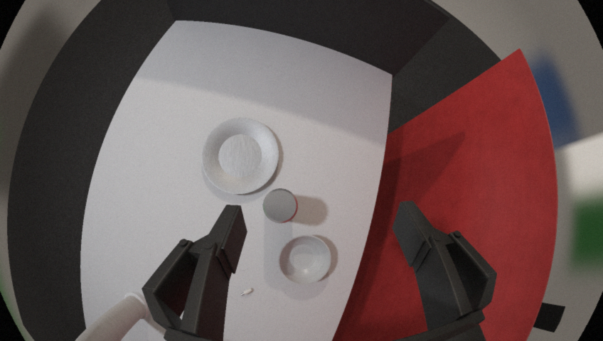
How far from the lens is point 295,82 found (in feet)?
1.815

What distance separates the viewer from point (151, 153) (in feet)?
1.487

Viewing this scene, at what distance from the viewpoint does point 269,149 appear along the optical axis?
1.625ft

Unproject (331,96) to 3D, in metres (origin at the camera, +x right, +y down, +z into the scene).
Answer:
(0.089, -0.216, 0.563)

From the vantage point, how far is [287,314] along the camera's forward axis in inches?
17.25

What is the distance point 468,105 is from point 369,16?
17.37 inches

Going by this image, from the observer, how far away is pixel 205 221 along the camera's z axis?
451 millimetres

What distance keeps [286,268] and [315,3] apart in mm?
709

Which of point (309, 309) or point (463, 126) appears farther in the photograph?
point (463, 126)

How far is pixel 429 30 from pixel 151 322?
3.830ft

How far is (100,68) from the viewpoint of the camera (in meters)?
1.262

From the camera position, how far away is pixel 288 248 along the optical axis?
45.8 centimetres

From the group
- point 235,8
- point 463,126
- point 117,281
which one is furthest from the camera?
point 463,126

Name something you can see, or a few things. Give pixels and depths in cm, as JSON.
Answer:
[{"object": "plug", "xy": [247, 291], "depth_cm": 42.6}, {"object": "can", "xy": [280, 205], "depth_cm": 36.8}, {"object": "bowl", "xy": [304, 259], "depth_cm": 46.9}, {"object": "plate", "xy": [239, 155], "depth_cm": 48.9}]

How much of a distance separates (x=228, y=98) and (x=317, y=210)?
1.274ft

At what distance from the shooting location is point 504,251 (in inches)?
10.61

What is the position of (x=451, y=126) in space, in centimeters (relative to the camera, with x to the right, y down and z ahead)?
(54.5, -16.1, 57.9)

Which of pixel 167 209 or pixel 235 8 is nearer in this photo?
pixel 167 209
